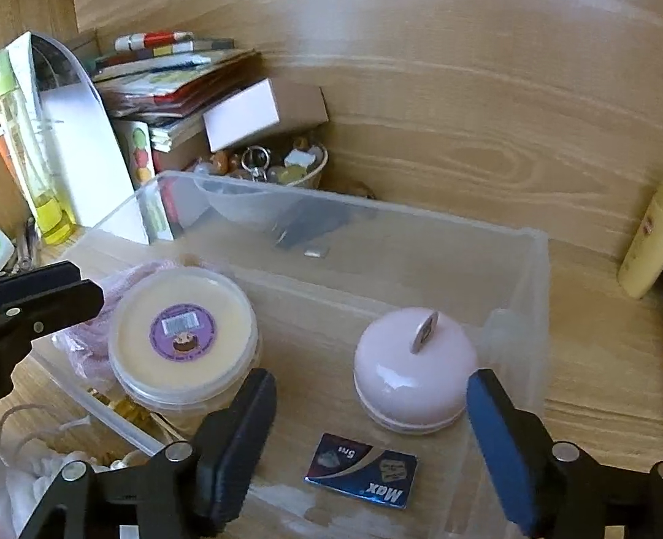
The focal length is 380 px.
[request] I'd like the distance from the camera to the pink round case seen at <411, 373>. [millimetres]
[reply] 159
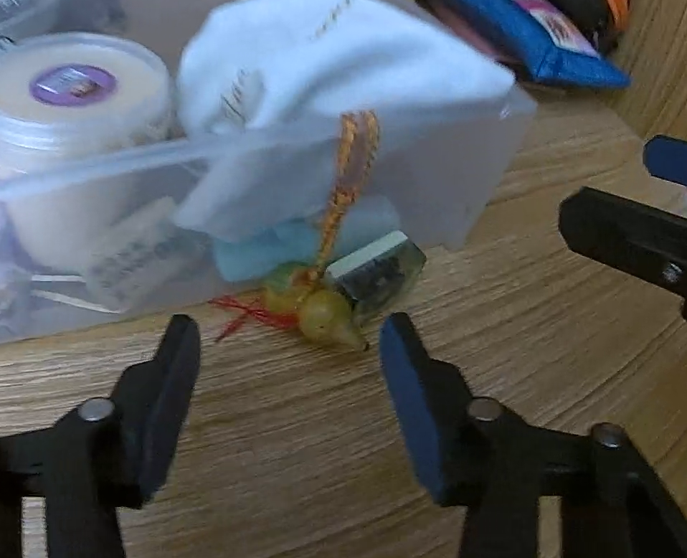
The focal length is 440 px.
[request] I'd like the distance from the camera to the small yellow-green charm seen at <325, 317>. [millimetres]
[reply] 137
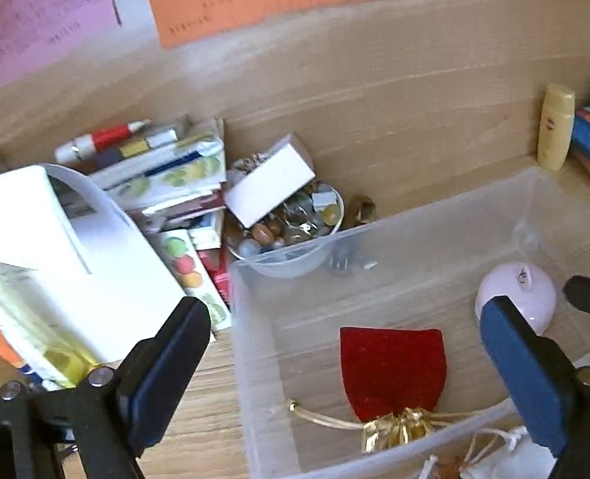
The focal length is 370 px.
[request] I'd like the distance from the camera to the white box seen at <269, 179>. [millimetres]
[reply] 281
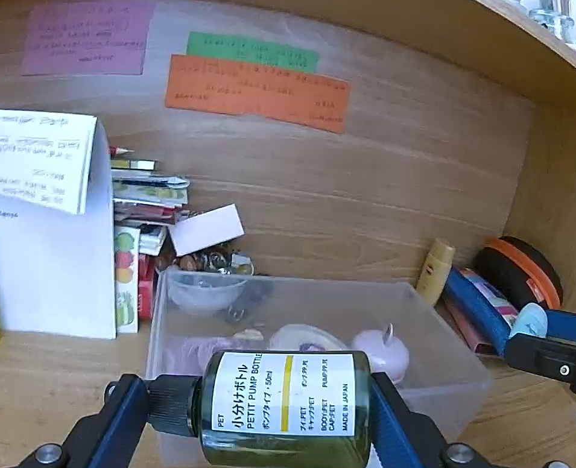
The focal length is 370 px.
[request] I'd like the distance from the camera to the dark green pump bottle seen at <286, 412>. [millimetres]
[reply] 93
